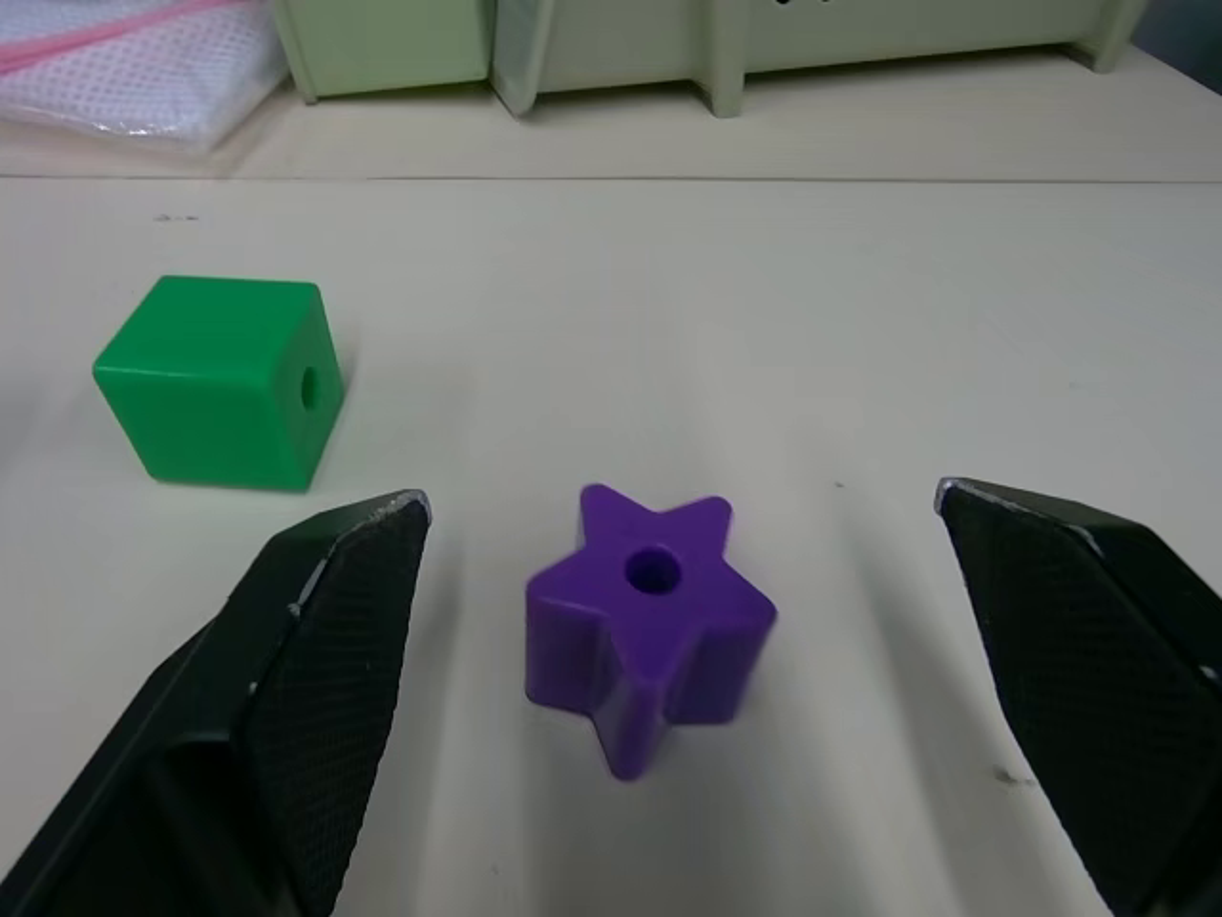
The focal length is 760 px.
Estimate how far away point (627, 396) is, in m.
0.174
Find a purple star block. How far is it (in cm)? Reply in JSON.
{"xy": [652, 619], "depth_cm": 9.8}
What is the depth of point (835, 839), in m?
0.108
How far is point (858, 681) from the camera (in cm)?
12.6
